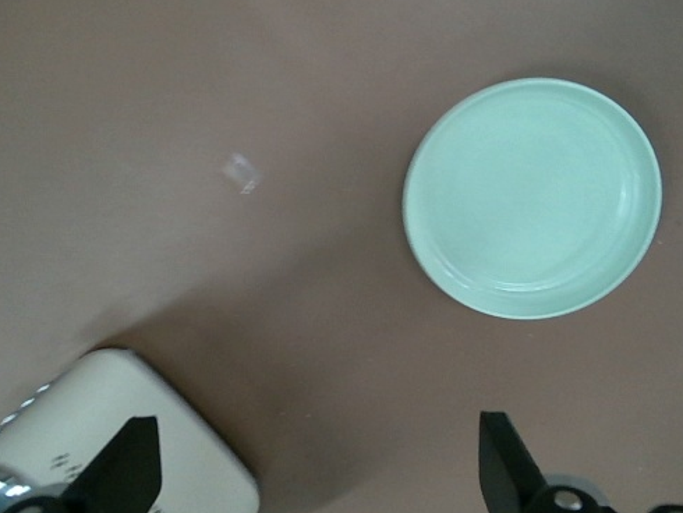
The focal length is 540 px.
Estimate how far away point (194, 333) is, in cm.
53.8
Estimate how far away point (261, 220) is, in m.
0.491
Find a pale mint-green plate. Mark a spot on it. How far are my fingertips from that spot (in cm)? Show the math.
Where the fingertips would meet: at (323, 426), depth: about 16.4 cm
Pale mint-green plate: at (534, 198), depth: about 44.8 cm
Forward = object depth - fingertip depth = 44.8 - 16.4 = 28.4 cm
Right of the fingertips: about 15.8 cm
Down from the fingertips: about -8.2 cm
Straight-line distance = sqrt(forward^2 + right^2 + down^2) = sqrt(28.4^2 + 15.8^2 + (-8.2)^2) = 33.5 cm
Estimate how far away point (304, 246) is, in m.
0.493
